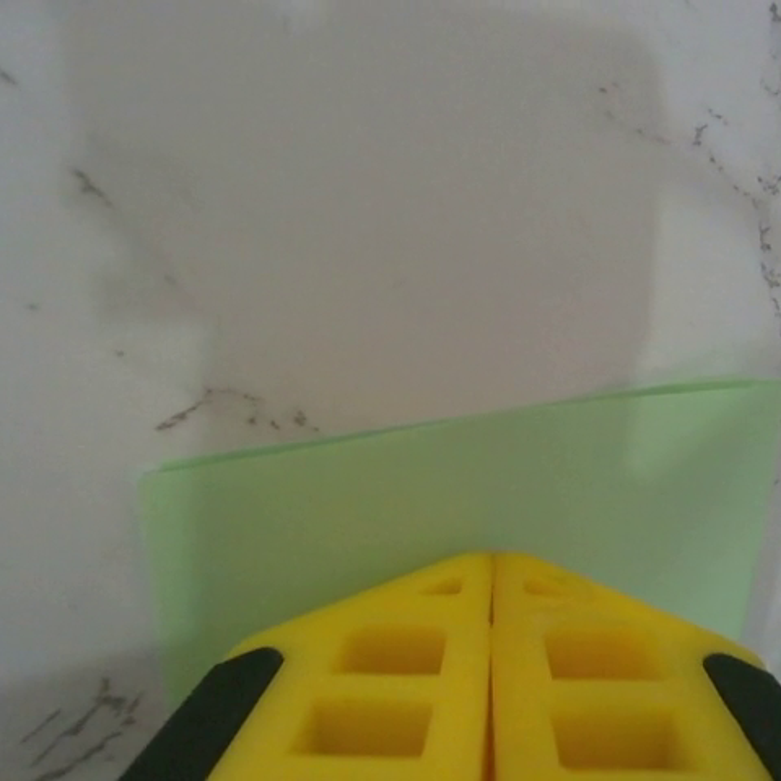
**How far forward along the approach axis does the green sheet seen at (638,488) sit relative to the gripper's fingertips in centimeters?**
1.5 centimeters

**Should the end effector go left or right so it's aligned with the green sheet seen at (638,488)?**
Right

